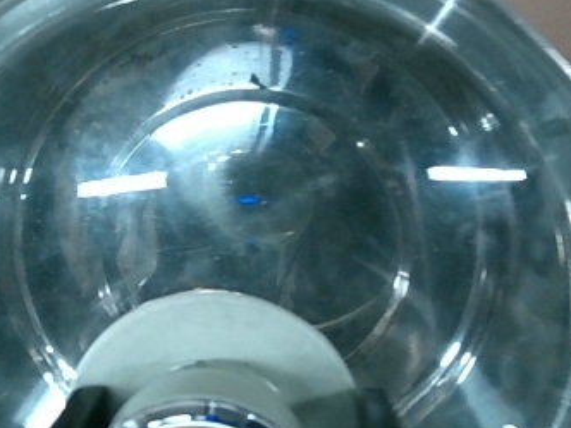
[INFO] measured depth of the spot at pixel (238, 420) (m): 0.131
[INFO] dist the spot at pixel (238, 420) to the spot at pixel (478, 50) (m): 0.113
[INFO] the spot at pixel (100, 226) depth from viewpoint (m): 0.219
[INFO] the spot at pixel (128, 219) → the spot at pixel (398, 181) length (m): 0.089
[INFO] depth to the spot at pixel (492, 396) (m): 0.211
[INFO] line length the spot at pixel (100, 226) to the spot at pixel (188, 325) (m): 0.080
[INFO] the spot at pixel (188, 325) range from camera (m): 0.152
